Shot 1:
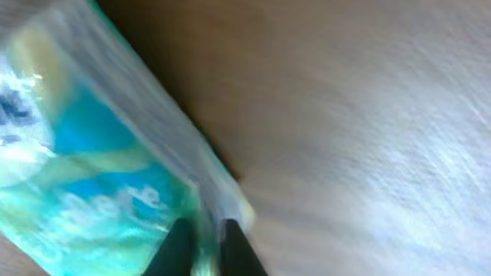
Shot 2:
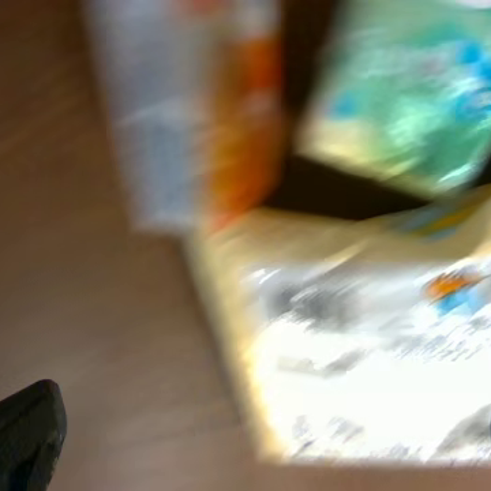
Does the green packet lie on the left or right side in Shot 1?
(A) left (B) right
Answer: A
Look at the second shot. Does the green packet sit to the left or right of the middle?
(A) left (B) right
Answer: B
